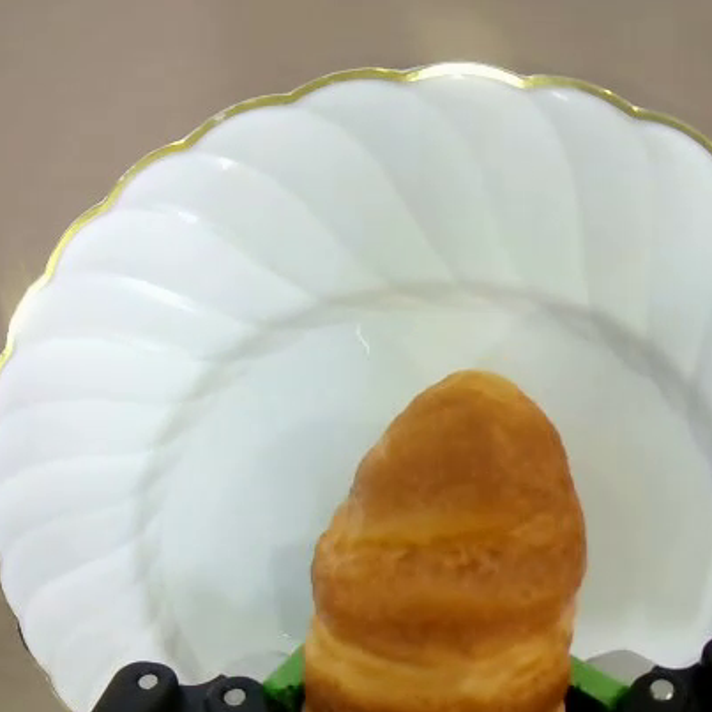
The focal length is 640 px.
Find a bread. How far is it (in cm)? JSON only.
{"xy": [444, 578], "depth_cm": 8.9}
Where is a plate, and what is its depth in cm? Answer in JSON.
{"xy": [181, 347], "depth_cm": 11.9}
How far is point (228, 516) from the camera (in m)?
0.137
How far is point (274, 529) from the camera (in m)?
0.137
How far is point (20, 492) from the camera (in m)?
0.132
